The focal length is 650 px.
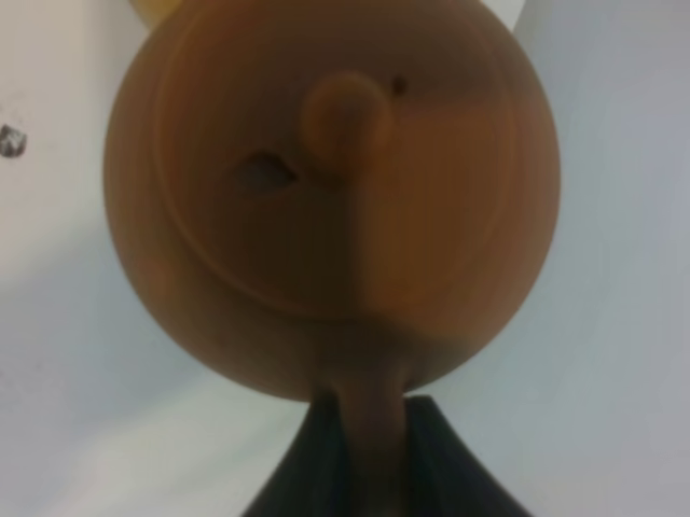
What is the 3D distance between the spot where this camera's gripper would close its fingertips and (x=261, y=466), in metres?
0.22

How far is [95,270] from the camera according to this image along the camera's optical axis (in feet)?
0.71

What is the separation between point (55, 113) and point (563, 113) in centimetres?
23.4

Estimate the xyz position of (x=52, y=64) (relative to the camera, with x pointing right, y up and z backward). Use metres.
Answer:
(-0.079, 0.053, -0.179)

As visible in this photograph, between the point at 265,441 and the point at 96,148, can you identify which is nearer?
the point at 96,148

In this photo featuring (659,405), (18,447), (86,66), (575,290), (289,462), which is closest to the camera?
(289,462)

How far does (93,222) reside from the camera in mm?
207

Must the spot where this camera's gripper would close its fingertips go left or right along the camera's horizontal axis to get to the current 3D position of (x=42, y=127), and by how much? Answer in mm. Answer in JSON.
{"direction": "left", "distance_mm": 87}

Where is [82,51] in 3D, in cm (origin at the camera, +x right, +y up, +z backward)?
(-7.2, 5.7, -18.2)

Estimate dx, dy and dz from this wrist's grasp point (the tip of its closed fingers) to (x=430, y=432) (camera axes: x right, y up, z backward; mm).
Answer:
(10, 3, 19)

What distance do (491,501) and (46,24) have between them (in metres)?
0.16

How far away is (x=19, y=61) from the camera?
0.17m

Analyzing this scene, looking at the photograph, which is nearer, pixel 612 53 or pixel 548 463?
pixel 612 53

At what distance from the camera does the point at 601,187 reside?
337 millimetres

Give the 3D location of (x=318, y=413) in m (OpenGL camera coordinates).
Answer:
(-0.005, -0.025, -0.109)

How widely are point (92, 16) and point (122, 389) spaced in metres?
0.13

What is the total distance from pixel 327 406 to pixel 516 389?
11.31 inches

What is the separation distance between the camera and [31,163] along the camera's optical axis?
0.615ft

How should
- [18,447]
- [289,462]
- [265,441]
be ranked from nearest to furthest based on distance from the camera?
[289,462] < [18,447] < [265,441]

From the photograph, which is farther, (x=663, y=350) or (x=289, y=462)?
(x=663, y=350)

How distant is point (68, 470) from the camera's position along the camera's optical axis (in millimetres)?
247

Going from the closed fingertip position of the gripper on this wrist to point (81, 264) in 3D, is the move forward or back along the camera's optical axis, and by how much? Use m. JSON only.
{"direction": "forward", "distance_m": 0.092}

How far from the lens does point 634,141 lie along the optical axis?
0.33 metres

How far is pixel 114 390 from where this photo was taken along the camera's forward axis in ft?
0.80

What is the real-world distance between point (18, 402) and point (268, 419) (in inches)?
4.56

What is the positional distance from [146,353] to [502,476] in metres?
0.25

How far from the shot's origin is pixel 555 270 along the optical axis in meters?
0.34
